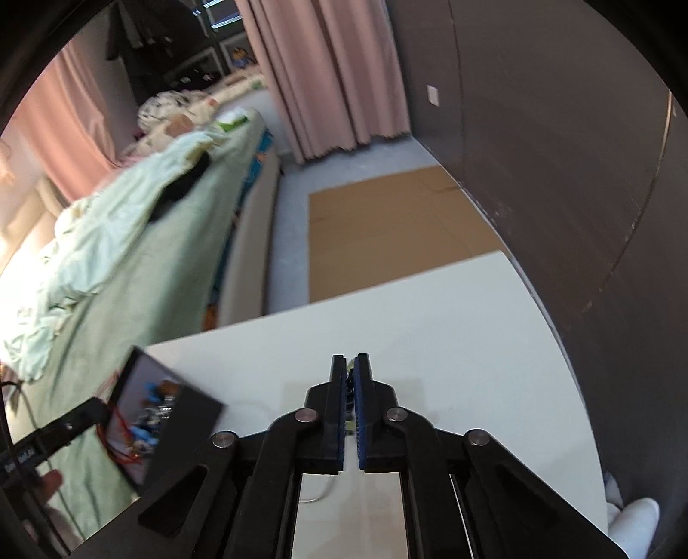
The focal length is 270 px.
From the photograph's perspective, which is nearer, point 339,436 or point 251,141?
point 339,436

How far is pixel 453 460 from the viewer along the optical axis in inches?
2.41

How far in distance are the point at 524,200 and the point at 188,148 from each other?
945 mm

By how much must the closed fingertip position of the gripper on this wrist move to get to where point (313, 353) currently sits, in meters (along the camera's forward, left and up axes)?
(0.098, 0.031, -0.013)

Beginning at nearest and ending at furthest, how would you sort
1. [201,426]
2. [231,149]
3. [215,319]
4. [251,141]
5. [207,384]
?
[201,426] < [207,384] < [215,319] < [231,149] < [251,141]

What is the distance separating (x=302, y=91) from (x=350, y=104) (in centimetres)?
26.4

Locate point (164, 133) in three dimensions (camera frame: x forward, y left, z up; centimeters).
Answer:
(112.9, 114.8, 102.4)

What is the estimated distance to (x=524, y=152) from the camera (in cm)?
49.6

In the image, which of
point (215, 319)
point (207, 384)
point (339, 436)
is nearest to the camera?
point (339, 436)

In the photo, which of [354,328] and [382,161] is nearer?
[354,328]

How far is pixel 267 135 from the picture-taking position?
3.806 ft

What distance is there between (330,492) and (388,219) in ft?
3.112

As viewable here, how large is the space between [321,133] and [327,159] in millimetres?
179

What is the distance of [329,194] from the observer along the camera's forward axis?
1.180 m

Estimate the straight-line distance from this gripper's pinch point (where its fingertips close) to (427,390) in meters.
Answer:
0.087

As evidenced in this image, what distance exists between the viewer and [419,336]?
0.691ft

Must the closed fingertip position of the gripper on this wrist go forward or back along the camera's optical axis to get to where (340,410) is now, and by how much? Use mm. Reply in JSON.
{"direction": "back", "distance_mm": 44}

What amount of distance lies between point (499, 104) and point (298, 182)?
1085 millimetres

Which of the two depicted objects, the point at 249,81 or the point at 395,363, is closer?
the point at 395,363

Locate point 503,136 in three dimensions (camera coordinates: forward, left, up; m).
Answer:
(0.556, -0.446, 0.455)

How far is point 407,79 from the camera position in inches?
40.81

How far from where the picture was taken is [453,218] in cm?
89.9

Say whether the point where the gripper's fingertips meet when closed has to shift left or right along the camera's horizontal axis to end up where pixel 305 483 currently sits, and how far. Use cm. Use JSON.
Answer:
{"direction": "left", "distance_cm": 3.3}

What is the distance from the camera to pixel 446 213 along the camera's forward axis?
0.921m

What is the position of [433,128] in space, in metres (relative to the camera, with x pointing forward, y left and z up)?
(1.039, -0.414, 0.805)

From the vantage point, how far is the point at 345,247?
94.4 cm

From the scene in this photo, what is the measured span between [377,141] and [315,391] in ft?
5.525
